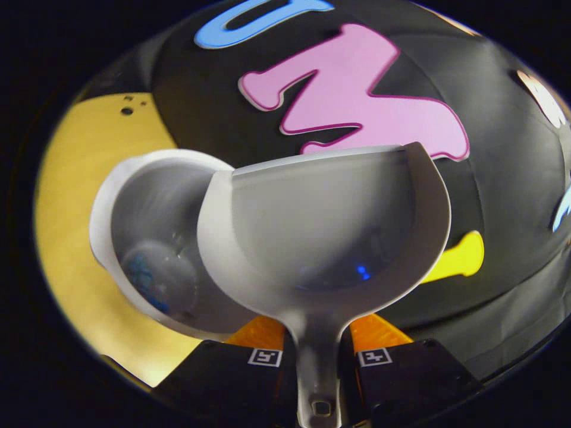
Has the surface at (357, 280) got more than 7 inches of space between it and the camera?
No
Work out how far the surface at (219, 153) is from the camera's viewpoint.
About 15.5 inches
Measure the straight-line distance from the surface at (401, 280) to the surface at (357, 280).
About 1.6 inches
The surface at (288, 328) nearer to the lens than the surface at (394, 178)?
Yes
Tell me whether the surface at (408, 189) is closer to the camera than the surface at (339, 340).
No
